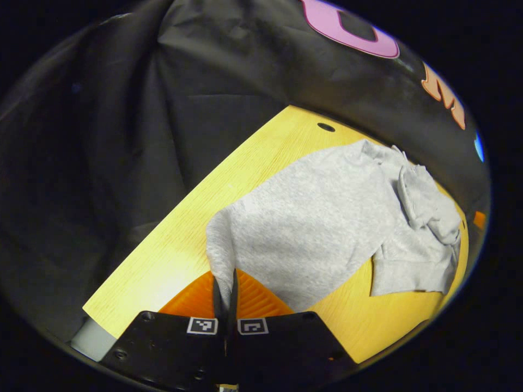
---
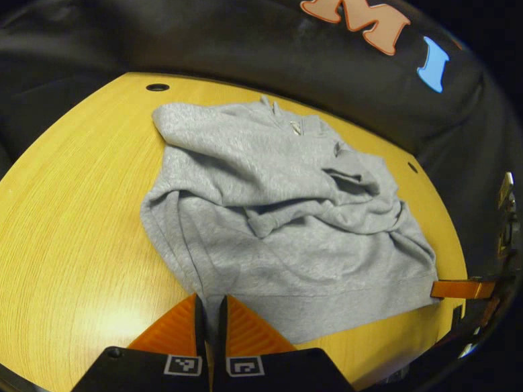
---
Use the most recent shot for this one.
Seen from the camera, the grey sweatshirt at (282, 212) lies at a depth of 21.3 centimetres.
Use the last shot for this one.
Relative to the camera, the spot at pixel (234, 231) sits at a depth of 20.2 centimetres.
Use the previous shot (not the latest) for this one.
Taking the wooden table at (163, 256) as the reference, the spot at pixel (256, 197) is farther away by 6.4 centimetres.
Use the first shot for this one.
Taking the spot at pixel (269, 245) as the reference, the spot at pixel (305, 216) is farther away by 2.9 centimetres.
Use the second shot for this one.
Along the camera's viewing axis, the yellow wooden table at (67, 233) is 14.3 centimetres out.
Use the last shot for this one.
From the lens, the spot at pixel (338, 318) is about 18.1 centimetres away.
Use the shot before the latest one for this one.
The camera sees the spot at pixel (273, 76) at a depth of 41.7 centimetres.
